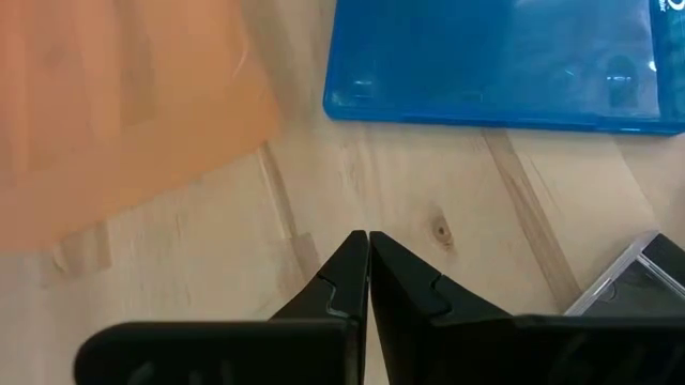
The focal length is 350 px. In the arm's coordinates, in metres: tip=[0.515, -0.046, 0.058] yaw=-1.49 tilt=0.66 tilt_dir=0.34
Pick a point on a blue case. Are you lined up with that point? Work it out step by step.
Blue case: pixel (558, 64)
Spot straight below the gripper: (388, 263)
Error right in the image ≈ 0.089 m
Error up in the image ≈ 0.095 m
Image right, in the arm's axes = (cos(yaw), sin(yaw)) = (cos(-1.49), sin(-1.49)) = (0.081, -0.997)
Image up, in the arm's axes = (-sin(yaw), cos(yaw)) = (0.997, 0.081)
Move = error right × image right + error up × image up = 0.089 × (0.081, -0.997) + 0.095 × (0.997, 0.081) = (0.102, -0.081) m
Goal = tip + move = (0.515, -0.046) + (0.102, -0.081) = (0.617, -0.127) m
Distance to move = √(0.102² + (-0.081)²) = 0.130 m
Lined up (within 0.02 m)? 0.130 ≥ 0.02, so no
